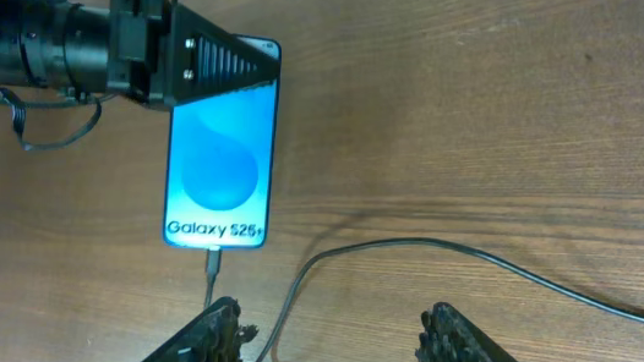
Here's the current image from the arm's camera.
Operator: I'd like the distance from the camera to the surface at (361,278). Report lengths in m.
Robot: approx. 0.329m
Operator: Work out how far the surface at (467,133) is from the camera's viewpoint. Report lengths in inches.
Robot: approx. 12.0in
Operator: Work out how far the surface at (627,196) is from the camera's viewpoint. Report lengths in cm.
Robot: approx. 24.6cm
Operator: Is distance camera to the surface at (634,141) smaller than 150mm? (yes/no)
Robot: no
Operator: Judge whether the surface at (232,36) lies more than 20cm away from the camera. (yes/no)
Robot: yes
